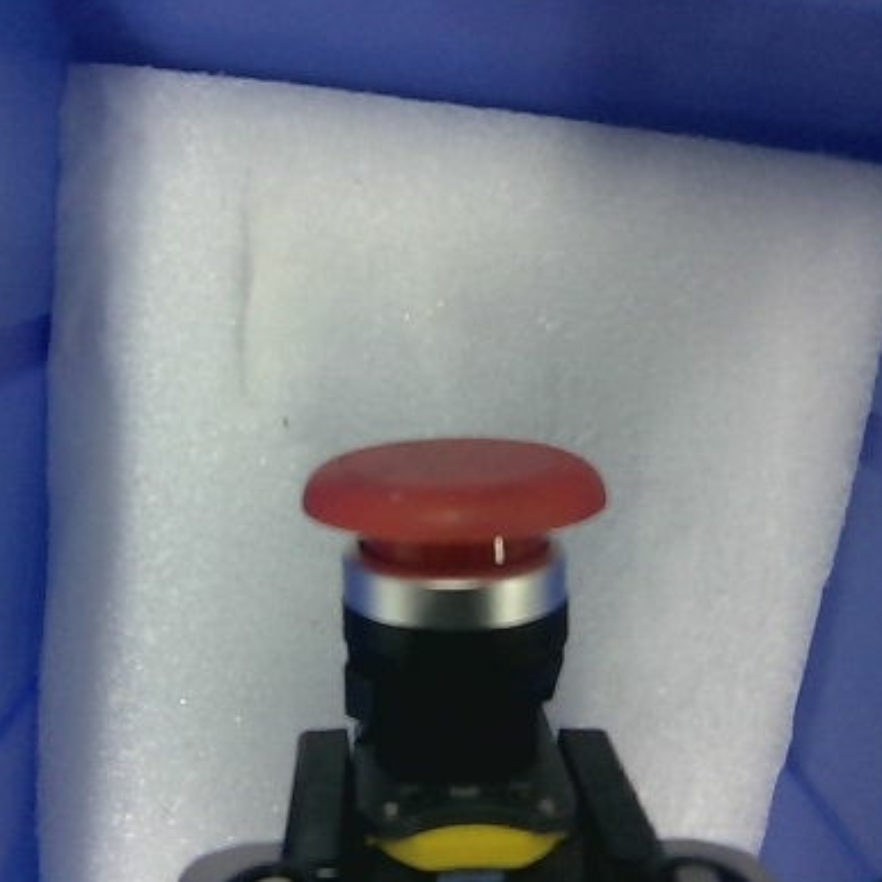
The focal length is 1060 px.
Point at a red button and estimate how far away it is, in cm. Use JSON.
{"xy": [455, 492], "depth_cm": 13.9}
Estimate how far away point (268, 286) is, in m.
0.218
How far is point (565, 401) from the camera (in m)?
0.223
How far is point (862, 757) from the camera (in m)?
0.212
